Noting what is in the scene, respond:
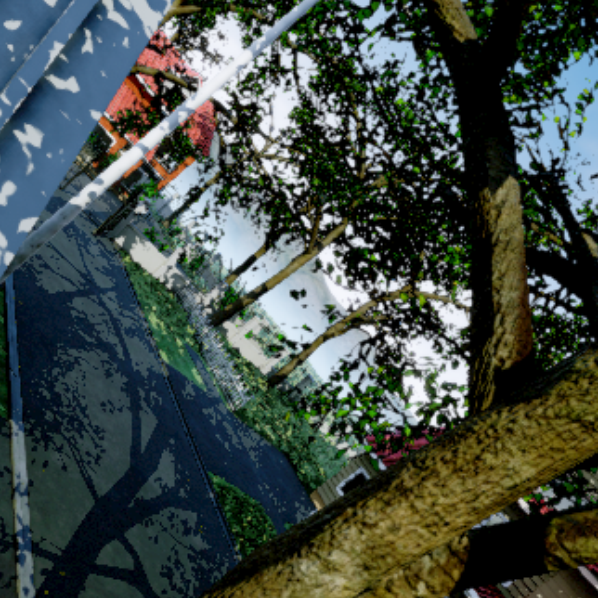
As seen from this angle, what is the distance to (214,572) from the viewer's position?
12.5m

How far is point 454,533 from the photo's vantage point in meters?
3.22

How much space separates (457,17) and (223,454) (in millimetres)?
16139

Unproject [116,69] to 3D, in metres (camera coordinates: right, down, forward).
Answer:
(-1.18, -1.46, 3.69)

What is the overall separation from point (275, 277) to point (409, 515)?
28.8 metres

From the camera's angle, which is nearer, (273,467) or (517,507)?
(517,507)

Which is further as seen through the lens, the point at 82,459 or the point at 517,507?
the point at 517,507

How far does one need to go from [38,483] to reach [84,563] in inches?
57.7

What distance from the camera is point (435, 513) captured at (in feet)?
10.4

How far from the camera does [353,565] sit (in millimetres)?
3192

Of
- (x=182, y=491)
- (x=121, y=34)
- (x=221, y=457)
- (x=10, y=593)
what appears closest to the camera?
(x=121, y=34)

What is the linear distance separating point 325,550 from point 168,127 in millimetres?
8936

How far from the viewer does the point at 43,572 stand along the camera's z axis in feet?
25.8

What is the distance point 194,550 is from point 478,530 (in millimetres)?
10107

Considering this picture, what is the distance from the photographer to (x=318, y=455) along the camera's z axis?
1302 inches

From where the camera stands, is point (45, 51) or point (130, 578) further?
point (130, 578)

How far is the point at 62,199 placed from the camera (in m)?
24.7

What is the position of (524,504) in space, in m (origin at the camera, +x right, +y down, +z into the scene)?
(6.99, 6.49, 19.52)

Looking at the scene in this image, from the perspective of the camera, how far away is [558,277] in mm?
4996

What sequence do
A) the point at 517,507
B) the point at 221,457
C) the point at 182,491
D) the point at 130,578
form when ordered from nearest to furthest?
the point at 130,578 < the point at 182,491 < the point at 221,457 < the point at 517,507

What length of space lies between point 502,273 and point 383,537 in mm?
1726

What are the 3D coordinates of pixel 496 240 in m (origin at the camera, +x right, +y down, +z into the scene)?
(1.22, -0.37, 3.91)

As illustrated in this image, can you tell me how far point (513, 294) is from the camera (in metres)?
3.71
